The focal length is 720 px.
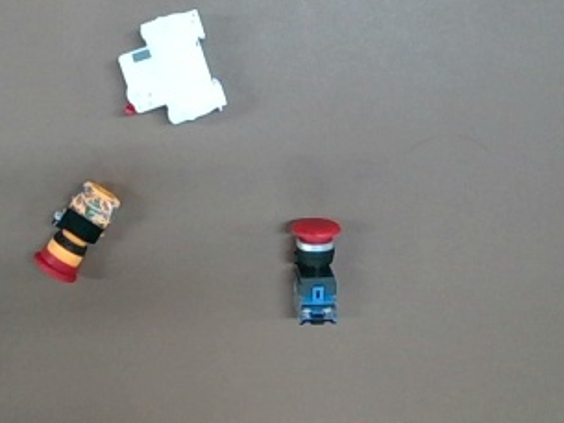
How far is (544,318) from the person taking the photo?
61.5 centimetres

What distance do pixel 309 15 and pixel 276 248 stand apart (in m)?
0.18

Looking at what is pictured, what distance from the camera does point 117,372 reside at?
59.2 cm

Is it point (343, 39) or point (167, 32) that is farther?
point (343, 39)

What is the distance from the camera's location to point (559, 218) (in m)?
0.60

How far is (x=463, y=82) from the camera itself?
57.1 cm

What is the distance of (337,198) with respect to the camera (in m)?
0.58

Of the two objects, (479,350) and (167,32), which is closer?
(167,32)

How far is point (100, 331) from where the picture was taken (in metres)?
0.58

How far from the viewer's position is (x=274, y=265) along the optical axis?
586 millimetres

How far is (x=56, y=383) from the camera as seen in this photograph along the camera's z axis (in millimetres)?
590

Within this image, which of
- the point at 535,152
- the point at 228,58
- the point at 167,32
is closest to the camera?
the point at 167,32

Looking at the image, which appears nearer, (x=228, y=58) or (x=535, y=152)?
(x=228, y=58)

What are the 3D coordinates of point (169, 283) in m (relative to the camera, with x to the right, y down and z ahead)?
(-0.093, 0.059, 0.582)

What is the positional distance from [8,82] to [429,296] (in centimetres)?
38.0

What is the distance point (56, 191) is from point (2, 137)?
6.0cm

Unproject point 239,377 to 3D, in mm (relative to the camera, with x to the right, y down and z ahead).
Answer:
(-37, 138, 602)

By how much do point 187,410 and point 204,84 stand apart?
27.6cm

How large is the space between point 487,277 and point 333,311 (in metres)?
0.14

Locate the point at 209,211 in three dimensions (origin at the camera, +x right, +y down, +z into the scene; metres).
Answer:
(-0.059, 0.000, 0.573)

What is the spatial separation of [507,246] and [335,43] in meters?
0.22

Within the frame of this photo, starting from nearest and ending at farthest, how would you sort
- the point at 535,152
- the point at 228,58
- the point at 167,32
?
the point at 167,32
the point at 228,58
the point at 535,152

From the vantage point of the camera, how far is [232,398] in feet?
1.99
